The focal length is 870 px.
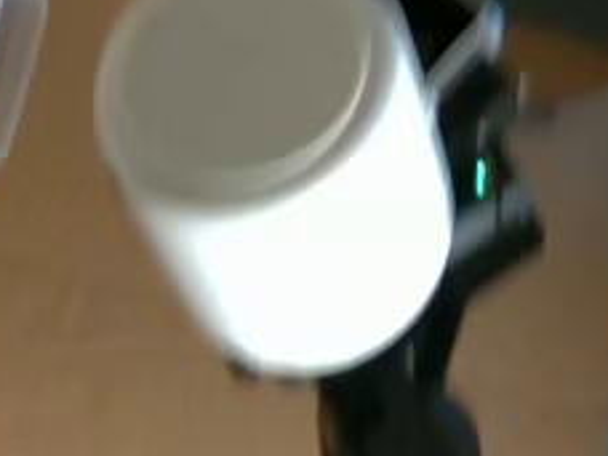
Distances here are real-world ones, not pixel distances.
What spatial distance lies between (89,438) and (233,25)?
813 millimetres

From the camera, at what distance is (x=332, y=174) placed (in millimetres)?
154

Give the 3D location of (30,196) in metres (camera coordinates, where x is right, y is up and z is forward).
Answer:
(-0.297, 0.035, 0.916)

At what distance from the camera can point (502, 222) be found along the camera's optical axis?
1.157 feet

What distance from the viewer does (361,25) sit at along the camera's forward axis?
157 mm

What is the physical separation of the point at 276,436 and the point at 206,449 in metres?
0.077

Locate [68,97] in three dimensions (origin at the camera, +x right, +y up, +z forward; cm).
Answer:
(-25.8, 14.2, 93.4)

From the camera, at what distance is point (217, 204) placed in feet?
0.504

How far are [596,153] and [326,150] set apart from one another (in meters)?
0.940

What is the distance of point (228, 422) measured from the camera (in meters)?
0.923

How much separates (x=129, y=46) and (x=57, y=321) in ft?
2.602

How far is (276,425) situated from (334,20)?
818 millimetres

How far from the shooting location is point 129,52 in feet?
0.522

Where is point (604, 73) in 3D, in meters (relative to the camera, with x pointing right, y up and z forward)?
(0.331, 0.171, 1.041)

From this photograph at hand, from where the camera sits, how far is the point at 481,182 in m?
0.342

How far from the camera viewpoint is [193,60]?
0.520 ft

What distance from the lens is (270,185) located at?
15.3cm
